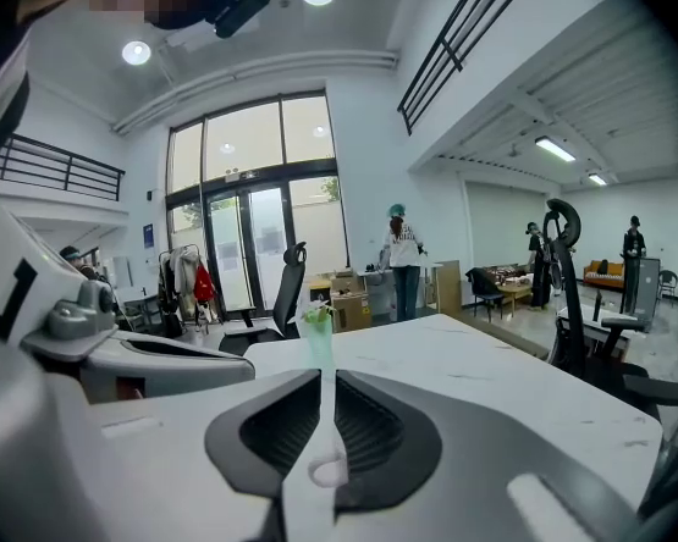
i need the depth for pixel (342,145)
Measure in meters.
around 2.85 metres

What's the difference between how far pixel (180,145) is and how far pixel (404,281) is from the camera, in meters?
around 0.47 metres

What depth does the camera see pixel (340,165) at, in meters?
around 2.89 metres

